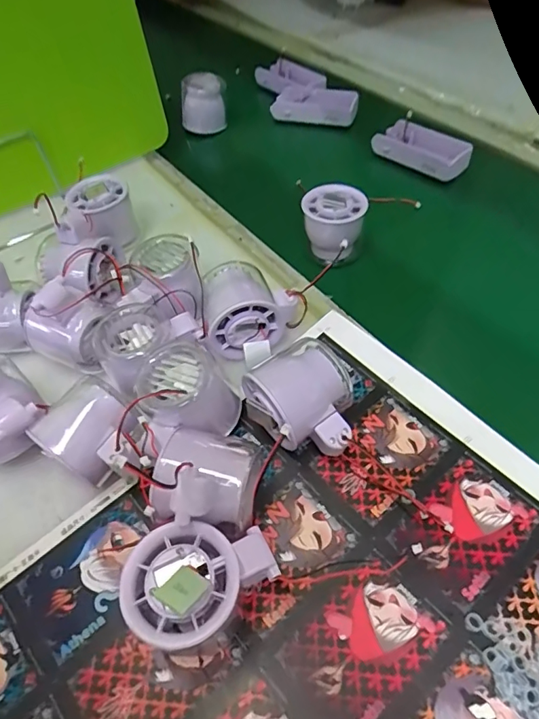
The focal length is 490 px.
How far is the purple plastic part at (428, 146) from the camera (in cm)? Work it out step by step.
Opposite edges: (376, 133), (468, 167)
Physical size: about 11.3 cm
Size in pixels = sqrt((468 - 376)^2 + (167 - 133)^2) = 98 px
Depth = focal length * physical size / size in pixels = 490 * 11.3 / 98 = 56.5 cm
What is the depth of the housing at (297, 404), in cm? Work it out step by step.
Opposite edges: (295, 340), (295, 449)
Physical size: about 7.3 cm
Size in pixels = 449 - 340 = 109 px
Depth = focal length * physical size / size in pixels = 490 * 7.3 / 109 = 32.8 cm
